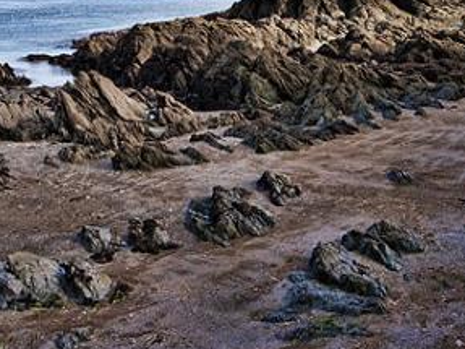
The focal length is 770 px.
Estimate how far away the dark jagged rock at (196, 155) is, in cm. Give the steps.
Edge pixels: (179, 154), (207, 154)
True size: about 31.8 cm
Size in pixels = 207 - 179 = 28 px
Depth = focal length * true size / size in pixels = 770 * 31.8 / 28 = 874.5 cm
